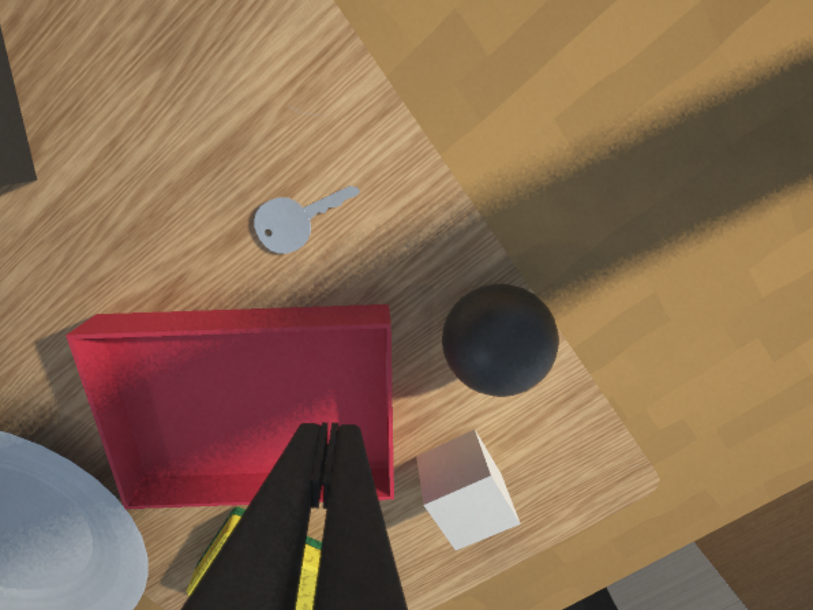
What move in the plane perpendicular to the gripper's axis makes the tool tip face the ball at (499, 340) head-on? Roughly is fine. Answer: Slide 7 cm to the right and 0 cm up.
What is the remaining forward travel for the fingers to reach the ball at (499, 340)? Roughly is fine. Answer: Approximately 7 cm.
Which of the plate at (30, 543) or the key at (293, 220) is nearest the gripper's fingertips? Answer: It's the key that's closer.
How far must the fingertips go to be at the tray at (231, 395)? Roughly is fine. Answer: Close to 15 cm.
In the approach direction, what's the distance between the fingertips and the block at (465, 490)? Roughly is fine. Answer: Approx. 8 cm.
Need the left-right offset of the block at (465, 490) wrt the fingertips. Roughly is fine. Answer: 6 cm to the right.
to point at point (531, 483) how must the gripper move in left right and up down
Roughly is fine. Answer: 12 cm to the right and 13 cm down to line up with point (531, 483).
